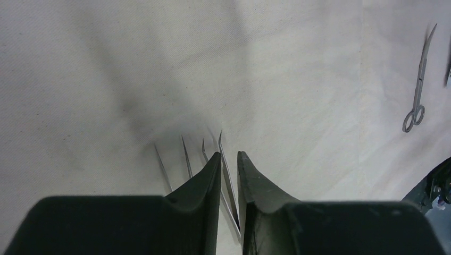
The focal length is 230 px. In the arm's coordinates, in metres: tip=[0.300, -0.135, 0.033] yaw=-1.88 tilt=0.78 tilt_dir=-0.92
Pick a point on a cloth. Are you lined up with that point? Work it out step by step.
Cloth: at (130, 74)
Spot straight below the gripper: (217, 149)
Error right in the image ≈ -0.053 m
Error up in the image ≈ 0.053 m
Image right, in the arm's axes = (cos(yaw), sin(yaw)) = (cos(-1.88), sin(-1.88)) = (-0.304, -0.953)
Image up, in the arm's axes = (-sin(yaw), cos(yaw)) = (0.953, -0.304)
Move = error right × image right + error up × image up = -0.053 × (-0.304, -0.953) + 0.053 × (0.953, -0.304) = (0.067, 0.034) m
Goal = tip + move = (0.300, -0.135) + (0.067, 0.034) = (0.367, -0.101) m
Distance to move = √(0.067² + 0.034²) = 0.075 m
Lined up (within 0.02 m)? 0.075 ≥ 0.02, so no
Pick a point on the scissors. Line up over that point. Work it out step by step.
Scissors: at (418, 109)
Spot straight below the gripper: (217, 149)
Error right in the image ≈ 0.314 m
Error up in the image ≈ 0.004 m
Image right, in the arm's axes = (cos(yaw), sin(yaw)) = (cos(-1.88), sin(-1.88)) = (-0.304, -0.953)
Image up, in the arm's axes = (-sin(yaw), cos(yaw)) = (0.953, -0.304)
Move = error right × image right + error up × image up = 0.314 × (-0.304, -0.953) + 0.004 × (0.953, -0.304) = (-0.092, -0.300) m
Goal = tip + move = (0.300, -0.135) + (-0.092, -0.300) = (0.208, -0.435) m
Distance to move = √((-0.092)² + (-0.300)²) = 0.314 m
Lined up already (within 0.02 m)? 0.314 ≥ 0.02, so no
